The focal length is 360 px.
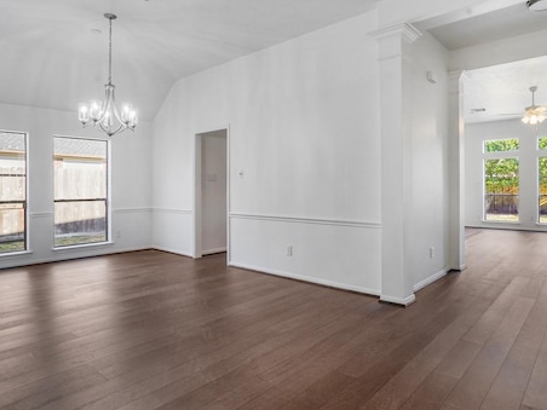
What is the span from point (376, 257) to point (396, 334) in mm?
1149

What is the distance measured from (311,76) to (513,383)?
3713 mm

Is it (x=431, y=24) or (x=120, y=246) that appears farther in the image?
(x=120, y=246)

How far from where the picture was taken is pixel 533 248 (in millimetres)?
6822

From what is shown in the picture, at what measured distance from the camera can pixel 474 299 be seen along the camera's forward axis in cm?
378

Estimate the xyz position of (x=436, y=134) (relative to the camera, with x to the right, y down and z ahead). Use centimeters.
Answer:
(210, -90, 463)

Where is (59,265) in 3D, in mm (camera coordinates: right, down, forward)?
(-3378, 967, 5937)

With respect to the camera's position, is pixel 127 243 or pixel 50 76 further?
pixel 127 243

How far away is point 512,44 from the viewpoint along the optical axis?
14.7 feet

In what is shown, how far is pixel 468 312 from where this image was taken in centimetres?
339

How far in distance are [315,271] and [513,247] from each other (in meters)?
4.88

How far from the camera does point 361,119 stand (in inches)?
159

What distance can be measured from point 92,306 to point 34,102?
395 cm

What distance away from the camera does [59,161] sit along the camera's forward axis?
6.48 meters

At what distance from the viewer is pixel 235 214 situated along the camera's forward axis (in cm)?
562

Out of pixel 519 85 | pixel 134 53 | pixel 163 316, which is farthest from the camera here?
pixel 519 85

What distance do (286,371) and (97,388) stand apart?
115 centimetres

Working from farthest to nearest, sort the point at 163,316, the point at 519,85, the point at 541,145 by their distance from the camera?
the point at 541,145 > the point at 519,85 > the point at 163,316

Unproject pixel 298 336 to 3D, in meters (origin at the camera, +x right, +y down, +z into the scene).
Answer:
(0.21, 1.07, 2.93)

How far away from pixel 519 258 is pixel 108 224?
7304mm

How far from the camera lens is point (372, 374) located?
2303 millimetres

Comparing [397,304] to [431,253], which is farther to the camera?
[431,253]

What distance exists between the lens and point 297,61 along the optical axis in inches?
185
